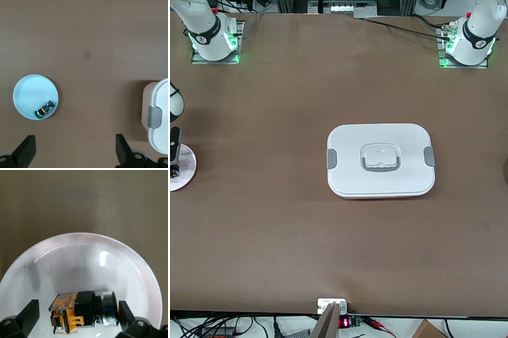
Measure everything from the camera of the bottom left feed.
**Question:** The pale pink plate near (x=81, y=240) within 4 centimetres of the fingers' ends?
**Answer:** Nope.

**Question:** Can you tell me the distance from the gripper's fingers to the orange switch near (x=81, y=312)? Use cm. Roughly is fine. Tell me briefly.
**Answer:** The orange switch near (x=81, y=312) sits 3 centimetres from the gripper's fingertips.

